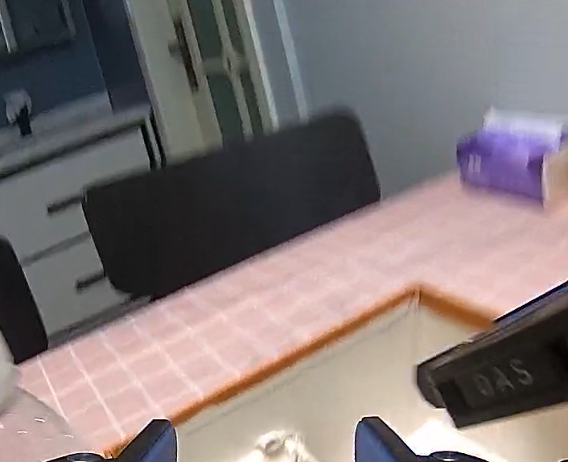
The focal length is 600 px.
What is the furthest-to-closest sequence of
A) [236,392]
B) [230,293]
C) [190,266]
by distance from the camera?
[190,266], [230,293], [236,392]

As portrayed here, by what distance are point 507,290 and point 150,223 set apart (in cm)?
45.4

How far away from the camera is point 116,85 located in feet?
7.52

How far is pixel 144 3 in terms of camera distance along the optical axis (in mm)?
1846

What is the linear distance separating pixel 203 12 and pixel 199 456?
1.64m

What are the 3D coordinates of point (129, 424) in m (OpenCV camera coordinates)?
(-0.124, 0.154, 0.454)

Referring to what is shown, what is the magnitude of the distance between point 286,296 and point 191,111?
59.24 inches

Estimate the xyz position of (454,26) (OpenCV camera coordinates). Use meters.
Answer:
(0.257, -0.314, 0.854)

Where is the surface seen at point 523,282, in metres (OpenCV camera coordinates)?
(0.225, 0.045, 0.533)

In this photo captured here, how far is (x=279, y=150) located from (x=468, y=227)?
28.7cm

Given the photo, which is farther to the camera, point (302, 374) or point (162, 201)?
point (162, 201)

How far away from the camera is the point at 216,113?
189.2 cm

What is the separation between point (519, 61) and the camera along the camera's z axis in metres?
0.78

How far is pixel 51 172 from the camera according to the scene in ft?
6.19

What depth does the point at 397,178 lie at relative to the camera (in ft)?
3.67

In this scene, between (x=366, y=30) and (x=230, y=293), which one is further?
(x=366, y=30)

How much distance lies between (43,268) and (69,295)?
0.448ft

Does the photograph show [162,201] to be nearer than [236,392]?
No

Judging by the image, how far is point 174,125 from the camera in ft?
6.57

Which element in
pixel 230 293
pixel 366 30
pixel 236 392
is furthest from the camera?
pixel 366 30

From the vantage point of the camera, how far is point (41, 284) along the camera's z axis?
192.6 centimetres

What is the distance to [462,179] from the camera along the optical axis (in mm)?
811

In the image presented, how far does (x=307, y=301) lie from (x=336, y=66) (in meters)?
0.68
